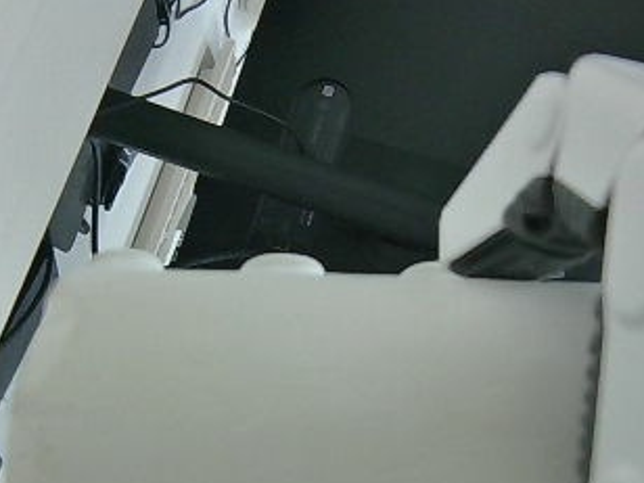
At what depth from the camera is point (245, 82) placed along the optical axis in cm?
74.8

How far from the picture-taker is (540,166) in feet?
0.374

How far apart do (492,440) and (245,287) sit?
0.135ft

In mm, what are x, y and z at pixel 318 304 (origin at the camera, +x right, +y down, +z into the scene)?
(0, 9, 131)

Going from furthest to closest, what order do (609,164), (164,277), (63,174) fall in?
(63,174) > (164,277) > (609,164)

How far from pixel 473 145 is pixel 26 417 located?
2.008 feet

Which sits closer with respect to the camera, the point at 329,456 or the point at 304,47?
the point at 329,456

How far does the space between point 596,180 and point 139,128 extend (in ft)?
1.801

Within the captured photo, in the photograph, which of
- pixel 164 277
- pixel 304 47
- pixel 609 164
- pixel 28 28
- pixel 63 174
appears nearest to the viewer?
pixel 609 164

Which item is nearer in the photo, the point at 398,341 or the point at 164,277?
the point at 398,341

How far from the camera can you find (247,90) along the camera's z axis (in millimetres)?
746

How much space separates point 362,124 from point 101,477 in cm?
62.0

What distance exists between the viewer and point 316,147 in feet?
2.379

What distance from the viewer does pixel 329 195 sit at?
0.629 meters

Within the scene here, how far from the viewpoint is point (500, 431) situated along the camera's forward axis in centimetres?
11.5

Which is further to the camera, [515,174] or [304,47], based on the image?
[304,47]

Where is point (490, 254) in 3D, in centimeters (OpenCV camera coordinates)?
(2.1, 0.2, 12.3)

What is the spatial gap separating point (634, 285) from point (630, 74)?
27 millimetres

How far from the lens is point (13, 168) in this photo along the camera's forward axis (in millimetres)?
440

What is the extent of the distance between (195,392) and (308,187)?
1.666 feet

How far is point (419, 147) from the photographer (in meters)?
0.717

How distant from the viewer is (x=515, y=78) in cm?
72.2

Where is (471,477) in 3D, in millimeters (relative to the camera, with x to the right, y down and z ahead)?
(18, 28, 113)
